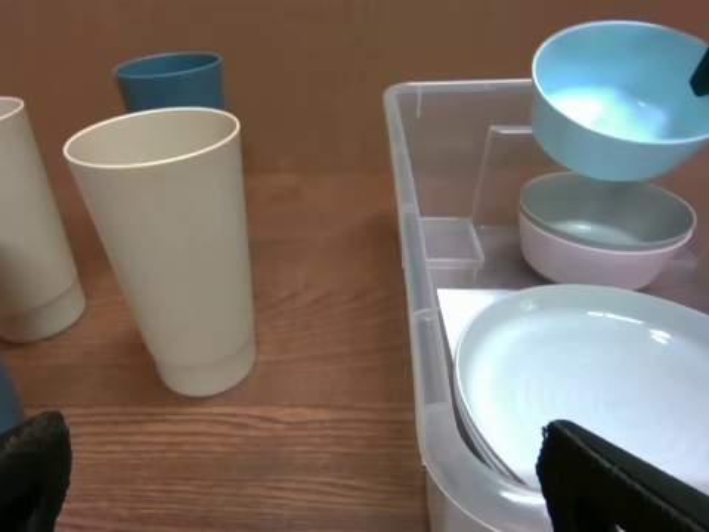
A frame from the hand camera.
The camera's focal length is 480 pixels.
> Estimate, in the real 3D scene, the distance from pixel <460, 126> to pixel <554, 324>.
It's about 19.5 cm.
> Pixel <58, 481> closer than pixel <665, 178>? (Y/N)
Y
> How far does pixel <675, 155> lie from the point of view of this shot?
Somewhere near 31.4 cm.
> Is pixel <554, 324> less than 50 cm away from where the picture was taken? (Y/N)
Y
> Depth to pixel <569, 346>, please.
Approximately 32.2 cm.
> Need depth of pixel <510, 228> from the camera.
Depth: 47.8 cm.
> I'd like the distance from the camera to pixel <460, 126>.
Roughly 43.3 cm from the viewpoint.
